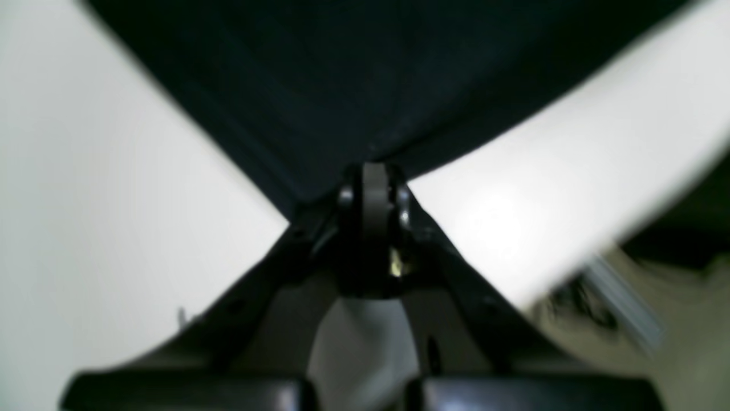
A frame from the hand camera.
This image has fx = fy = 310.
Input: what depth is point (480,189) at
Output: 17.0 centimetres
Input: Distance of the fabric near (365,74) from the lens?
Output: 16.5 centimetres
Input: What is the Euclidean distance between point (483,191) and the fabric near (365,74)?
Output: 9.0 centimetres
